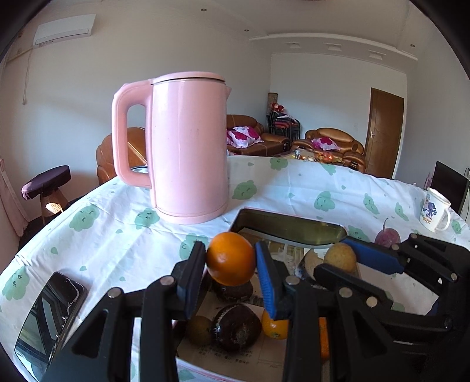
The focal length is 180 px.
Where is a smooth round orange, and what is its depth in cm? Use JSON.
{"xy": [231, 258], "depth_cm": 10.7}
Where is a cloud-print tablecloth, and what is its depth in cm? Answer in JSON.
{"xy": [112, 232], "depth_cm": 24.1}
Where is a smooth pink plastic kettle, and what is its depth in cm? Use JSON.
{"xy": [188, 147], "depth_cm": 24.0}
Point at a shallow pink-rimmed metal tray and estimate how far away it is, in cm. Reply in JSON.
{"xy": [289, 228], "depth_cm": 23.6}
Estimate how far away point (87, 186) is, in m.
1.69
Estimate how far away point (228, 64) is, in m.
2.74
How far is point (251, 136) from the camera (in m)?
2.89
